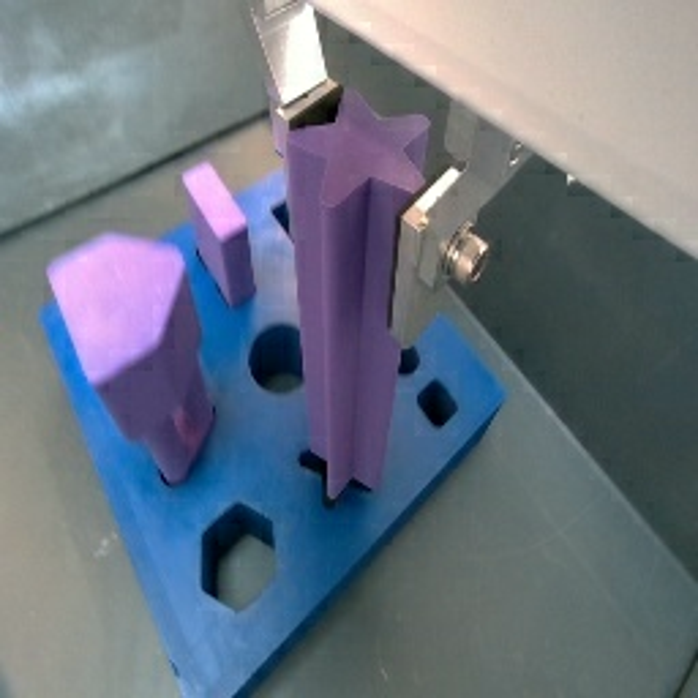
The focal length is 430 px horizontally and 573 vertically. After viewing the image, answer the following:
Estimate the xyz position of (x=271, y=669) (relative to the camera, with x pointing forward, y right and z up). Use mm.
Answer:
(242, -40, -138)

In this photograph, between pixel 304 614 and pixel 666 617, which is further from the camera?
pixel 666 617

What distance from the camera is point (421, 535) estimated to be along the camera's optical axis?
0.956 ft

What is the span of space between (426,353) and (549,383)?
0.12 m

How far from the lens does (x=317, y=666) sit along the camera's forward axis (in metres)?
0.25

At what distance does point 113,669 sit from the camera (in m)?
0.25

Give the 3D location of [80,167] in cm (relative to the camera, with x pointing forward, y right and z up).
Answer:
(39.6, -24.5, 12.8)

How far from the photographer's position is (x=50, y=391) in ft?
1.04

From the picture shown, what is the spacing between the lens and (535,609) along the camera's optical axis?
27.6 cm

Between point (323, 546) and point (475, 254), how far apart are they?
170 millimetres

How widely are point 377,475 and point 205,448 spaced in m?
0.11

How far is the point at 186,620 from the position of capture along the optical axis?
8.46 inches

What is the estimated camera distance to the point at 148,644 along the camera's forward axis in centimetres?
25.2

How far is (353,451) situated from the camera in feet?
0.69

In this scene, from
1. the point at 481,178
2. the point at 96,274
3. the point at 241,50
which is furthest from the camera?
the point at 241,50

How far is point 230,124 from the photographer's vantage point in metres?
0.46

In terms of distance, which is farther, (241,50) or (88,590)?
(241,50)

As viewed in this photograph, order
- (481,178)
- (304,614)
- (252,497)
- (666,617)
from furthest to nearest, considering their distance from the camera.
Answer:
(666,617), (252,497), (304,614), (481,178)

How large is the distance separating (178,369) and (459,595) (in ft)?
0.68

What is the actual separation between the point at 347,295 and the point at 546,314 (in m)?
0.24

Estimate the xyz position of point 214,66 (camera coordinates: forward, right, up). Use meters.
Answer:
(0.445, -0.134, 0.223)

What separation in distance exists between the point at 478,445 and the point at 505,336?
7.9 centimetres

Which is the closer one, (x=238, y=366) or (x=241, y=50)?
(x=238, y=366)
